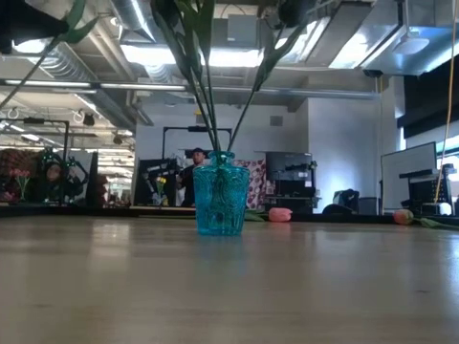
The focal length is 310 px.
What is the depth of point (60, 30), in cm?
46.1
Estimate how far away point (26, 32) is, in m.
0.43
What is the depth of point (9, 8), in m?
0.41
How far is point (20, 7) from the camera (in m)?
0.43
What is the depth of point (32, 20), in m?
0.44
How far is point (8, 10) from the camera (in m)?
0.41
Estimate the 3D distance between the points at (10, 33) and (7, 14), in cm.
4.9
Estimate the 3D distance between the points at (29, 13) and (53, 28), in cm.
3.2
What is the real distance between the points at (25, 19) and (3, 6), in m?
0.03
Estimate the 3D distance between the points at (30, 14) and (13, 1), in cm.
2.9
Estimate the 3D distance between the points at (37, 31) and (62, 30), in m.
0.04
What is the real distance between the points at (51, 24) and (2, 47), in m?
0.10
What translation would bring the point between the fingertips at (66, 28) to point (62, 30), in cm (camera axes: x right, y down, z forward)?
-0.2, 0.7, -0.8
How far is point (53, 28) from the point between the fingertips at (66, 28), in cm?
2.2
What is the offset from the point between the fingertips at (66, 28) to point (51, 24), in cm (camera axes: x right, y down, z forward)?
-1.2, 0.3, -1.9
